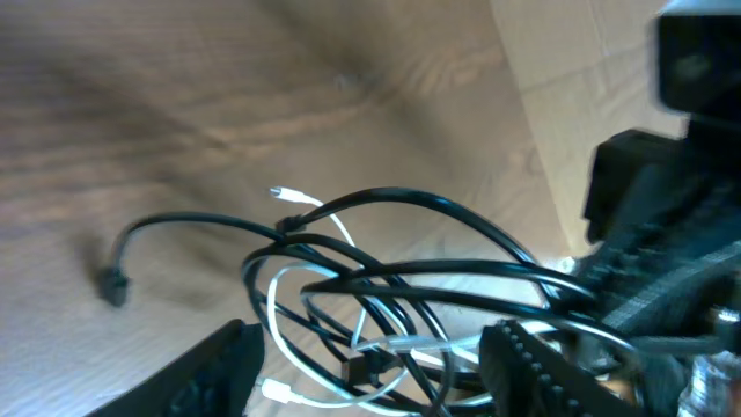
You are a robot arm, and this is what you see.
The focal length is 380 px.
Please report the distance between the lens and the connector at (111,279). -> Approx. 23.3 cm.
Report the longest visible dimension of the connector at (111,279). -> Approx. 2.3 cm.
